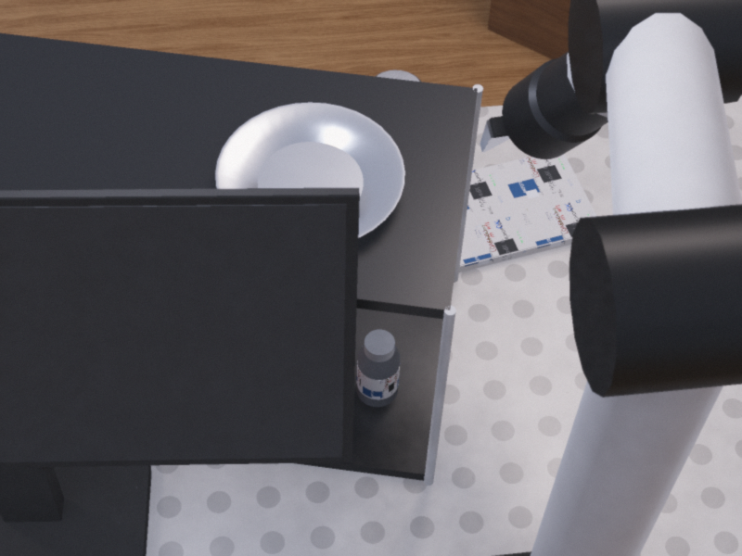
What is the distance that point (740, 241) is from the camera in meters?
0.753

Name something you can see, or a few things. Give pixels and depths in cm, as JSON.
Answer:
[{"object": "plate", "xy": [316, 156], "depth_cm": 122.6}]

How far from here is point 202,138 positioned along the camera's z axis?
124.0cm

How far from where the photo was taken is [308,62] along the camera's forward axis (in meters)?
2.838

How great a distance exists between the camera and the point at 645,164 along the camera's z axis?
847mm

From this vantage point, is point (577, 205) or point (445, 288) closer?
point (445, 288)

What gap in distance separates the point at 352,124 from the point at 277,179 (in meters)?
0.087

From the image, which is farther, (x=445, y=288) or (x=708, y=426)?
(x=708, y=426)

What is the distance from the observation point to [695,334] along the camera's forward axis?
0.743 metres

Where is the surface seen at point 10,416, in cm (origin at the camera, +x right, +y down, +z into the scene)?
(-30.0, 11.5, 115.4)

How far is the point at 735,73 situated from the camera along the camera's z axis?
3.335 ft

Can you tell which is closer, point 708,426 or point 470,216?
point 708,426

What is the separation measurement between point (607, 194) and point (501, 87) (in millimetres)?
1239

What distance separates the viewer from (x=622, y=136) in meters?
0.896

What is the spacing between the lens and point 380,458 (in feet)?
4.538

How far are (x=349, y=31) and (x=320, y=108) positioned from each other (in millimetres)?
1691

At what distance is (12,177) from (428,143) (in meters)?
0.367

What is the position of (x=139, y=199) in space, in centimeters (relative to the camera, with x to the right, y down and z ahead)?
(-15.5, -5.2, 92.8)
